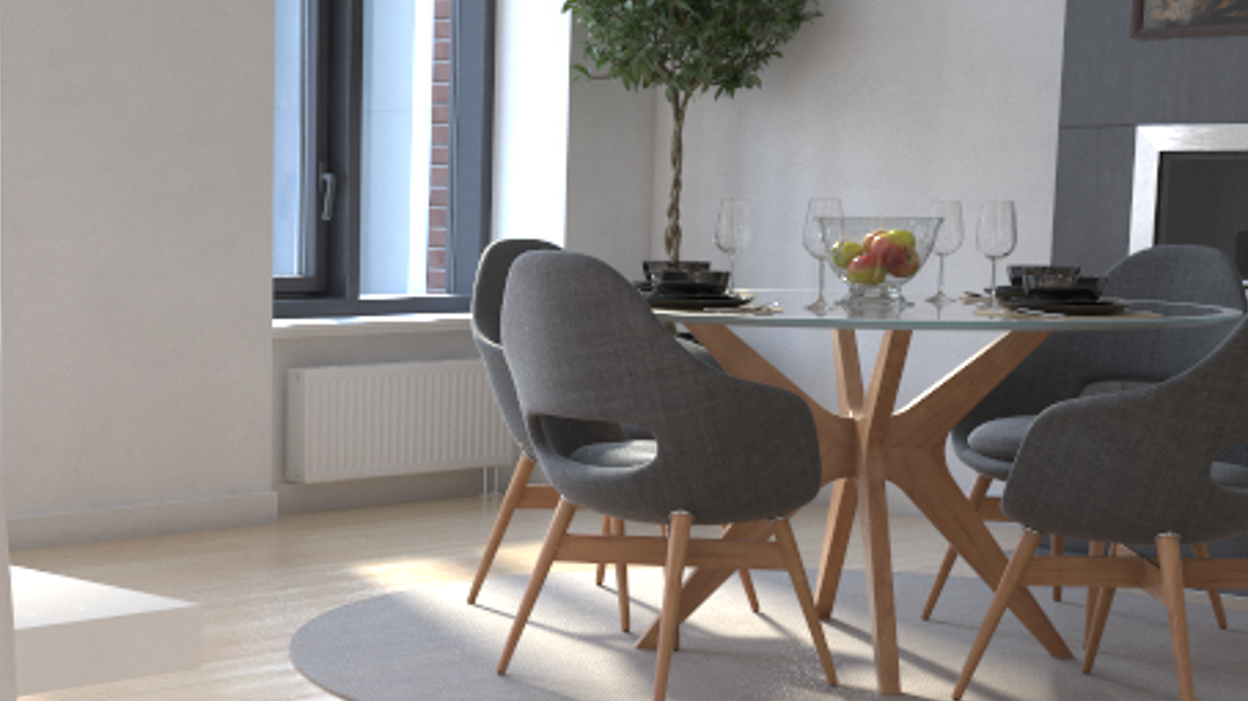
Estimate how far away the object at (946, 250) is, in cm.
542.6
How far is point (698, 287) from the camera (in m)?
4.898
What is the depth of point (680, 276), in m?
5.625
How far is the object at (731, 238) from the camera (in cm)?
543.8
